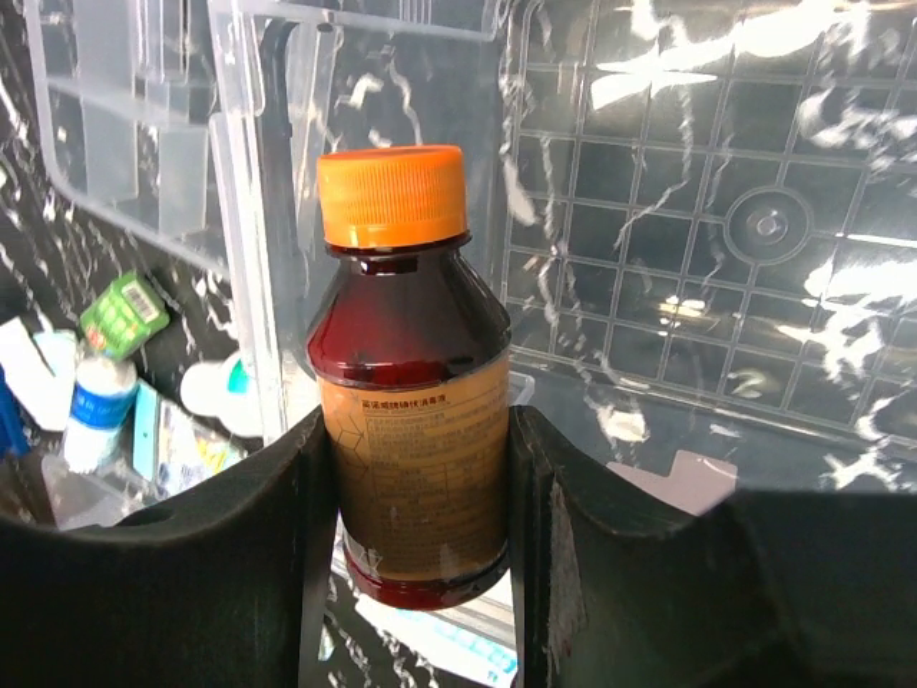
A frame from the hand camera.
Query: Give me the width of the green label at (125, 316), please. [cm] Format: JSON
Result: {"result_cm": 3.4}
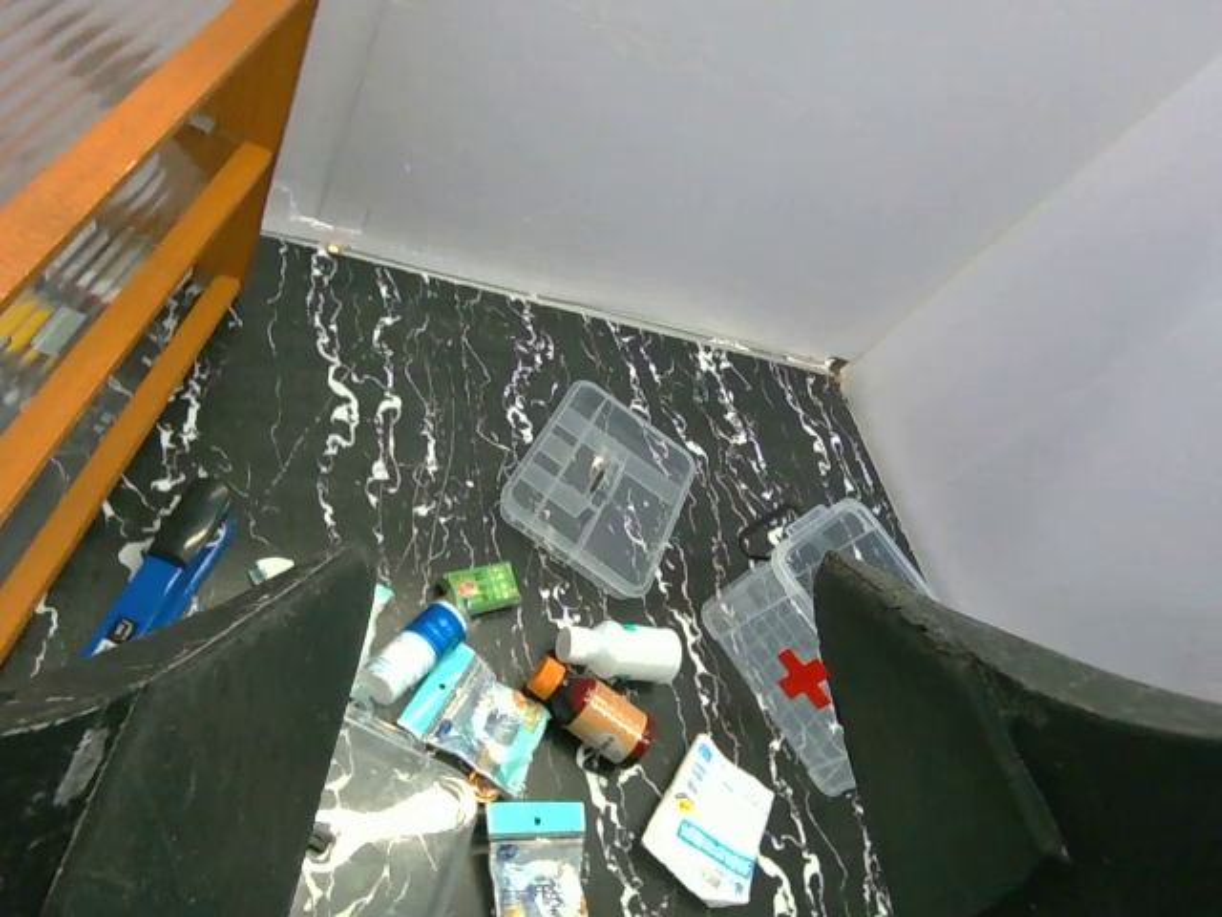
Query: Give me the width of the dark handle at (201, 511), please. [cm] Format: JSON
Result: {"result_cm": 2.9}
